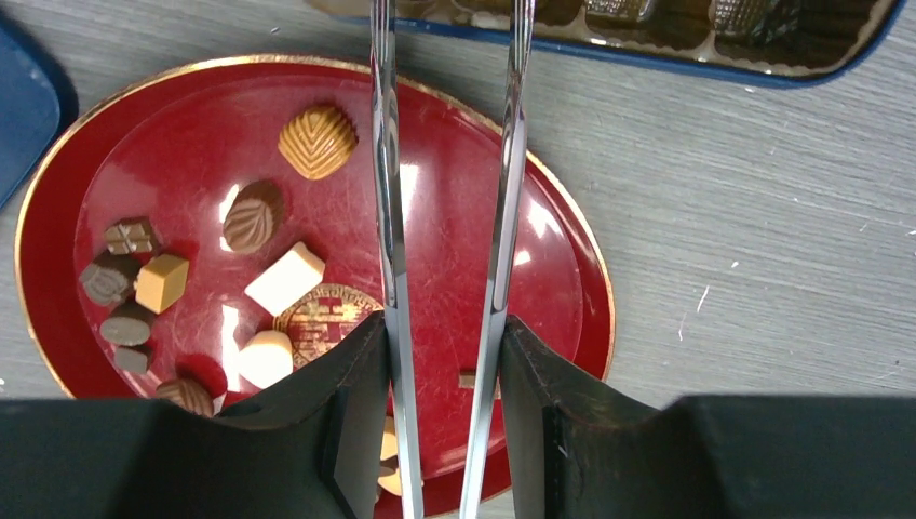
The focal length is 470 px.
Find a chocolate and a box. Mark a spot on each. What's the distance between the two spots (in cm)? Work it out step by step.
Chocolate: at (317, 141), depth ≈ 19.3 cm
Box: at (670, 50), depth ≈ 15.0 cm
Difference across the image ≈ 12.8 cm
Depth difference = 19.3 − 15.0 = 4.3 cm
Distance = √(difference across the image² + depth difference²) = √(12.8² + 4.3²) = 13.5 cm
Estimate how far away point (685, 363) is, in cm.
28.5
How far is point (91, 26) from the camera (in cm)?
19.0
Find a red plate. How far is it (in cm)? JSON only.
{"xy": [173, 146], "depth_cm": 21.2}
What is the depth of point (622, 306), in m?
0.263
